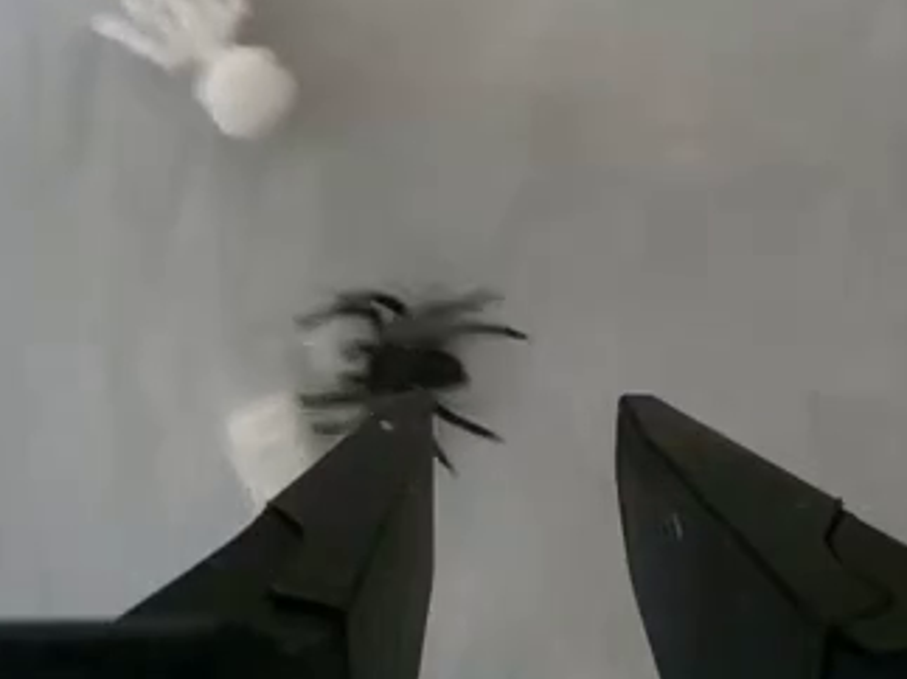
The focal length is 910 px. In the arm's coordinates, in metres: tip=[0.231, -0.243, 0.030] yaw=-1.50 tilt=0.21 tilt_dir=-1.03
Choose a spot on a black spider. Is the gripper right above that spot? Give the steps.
Black spider: at (411, 363)
Where the gripper would land: (468, 341)
Offset right in the image ≈ -0.009 m
Offset up in the image ≈ -0.003 m
Image right, in the arm's axes = (cos(yaw), sin(yaw)) = (cos(-1.50), sin(-1.50)) = (0.071, -0.997)
Image up, in the arm's axes = (-sin(yaw), cos(yaw)) = (0.997, 0.071)
Move = offset right · image right + offset up · image up = -0.009 · (0.071, -0.997) + (-0.003) · (0.997, 0.071) = (-0.004, 0.009) m
Target = tip + move = (0.231, -0.243) + (-0.004, 0.009) = (0.227, -0.234) m
Distance to move = √((-0.004)² + 0.009²) = 0.010 m
Lined up (within 0.02 m)? 0.010 < 0.02, so yes
